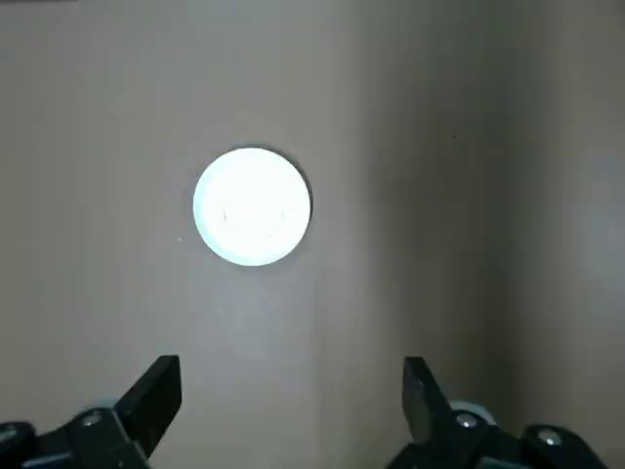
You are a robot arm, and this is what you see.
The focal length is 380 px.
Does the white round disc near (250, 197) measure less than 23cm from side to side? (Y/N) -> Y
